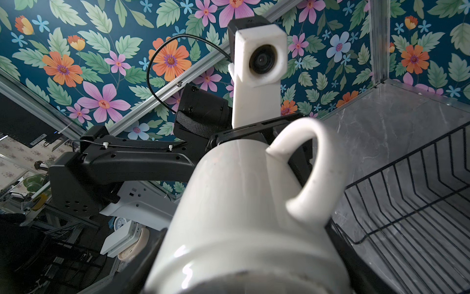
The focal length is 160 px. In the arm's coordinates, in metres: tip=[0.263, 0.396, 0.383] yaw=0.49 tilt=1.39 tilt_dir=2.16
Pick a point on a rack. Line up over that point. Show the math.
Rack: at (404, 221)
Going straight down, the gripper lands: below the picture
Gap right in the picture ~ 0.184 m
Gap up in the picture ~ 0.133 m
Picture right, in the arm's axes = (cos(yaw), sin(yaw)) = (cos(0.49), sin(0.49)) = (0.882, 0.471)
Picture up, in the arm's axes = (-sin(yaw), cos(yaw)) = (-0.471, 0.882)
Move = gap right * picture right + gap up * picture up = 0.184 * (0.882, 0.471) + 0.133 * (-0.471, 0.882) = (0.100, 0.204) m
New position = tip + move = (0.263, 0.396) + (0.100, 0.204) = (0.363, 0.600) m
Distance to move = sqrt(0.100**2 + 0.204**2) = 0.227 m
Already lined up (within 0.02 m)? 0.227 >= 0.02, so no
